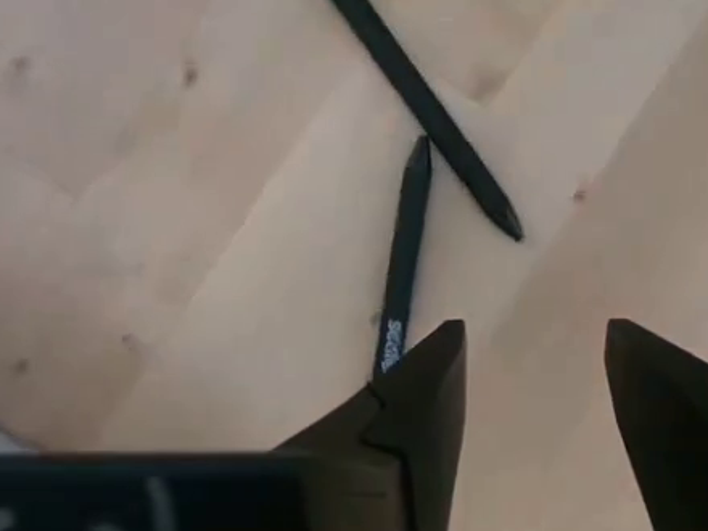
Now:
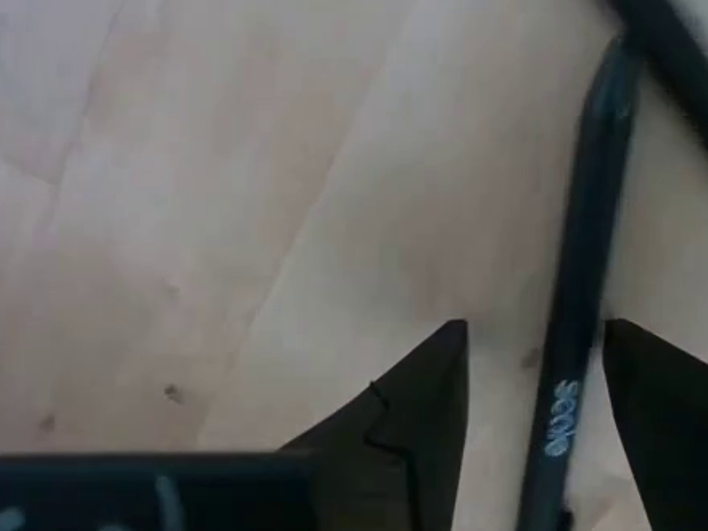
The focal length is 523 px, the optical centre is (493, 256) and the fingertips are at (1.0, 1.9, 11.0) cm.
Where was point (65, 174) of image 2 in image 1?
[85, 192]
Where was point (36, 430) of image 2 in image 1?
[11, 372]
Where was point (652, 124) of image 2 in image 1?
[439, 180]
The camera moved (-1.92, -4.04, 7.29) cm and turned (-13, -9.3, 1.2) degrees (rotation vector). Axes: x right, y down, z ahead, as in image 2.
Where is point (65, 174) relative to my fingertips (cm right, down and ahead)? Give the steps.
In image 1: (85, 192)
Lens distortion: small
Corrected for the turn = (85, 192) rotated by (13, 9.3, -1.2) degrees = (189, 87)
Parallax in x = 189 - 65 = 124 px
Pixels from centre = 189 - 493 = -304 px
Depth = (focal length * move right - pixels from centre * move ahead) / parallax = (523 * (-1.92) - (-304) * 7.29) / 124 = (-1004.16 - (-2216.16)) / 124 = 1212 / 124 = 9.8 cm
Right of the camera ≈ -8.2 cm
Down from the camera ≈ -1.6 cm
Offset = (right, down, depth) - fingertips = (-8.2, -1.6, 9.8) - (1.0, 1.9, 11.0) = (-9.2, -3.5, -1.2) cm
Between the fingers? no
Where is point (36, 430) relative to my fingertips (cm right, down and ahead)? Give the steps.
In image 1: (11, 372)
Lens distortion: small
Corrected for the turn = (11, 372) rotated by (13, 9.3, -1.2) degrees = (158, 253)
Parallax in y = 253 - 430 = -177 px
Pixels from centre = 253 - 256 = -3 px
Depth = (focal length * move down - pixels from centre * move ahead) / parallax = (523 * (-4.04) - (-3) * 7.29) / (-177) = (-2112.92 - (-21.87)) / (-177) = -2091.05 / (-177) = 11.8 cm
Right of the camera ≈ -10.5 cm
Down from the camera ≈ 4.0 cm
Offset = (right, down, depth) - fingertips = (-10.5, 4.0, 11.8) - (1.0, 1.9, 11.0) = (-11.5, 2.1, 0.8) cm
Between the fingers? no
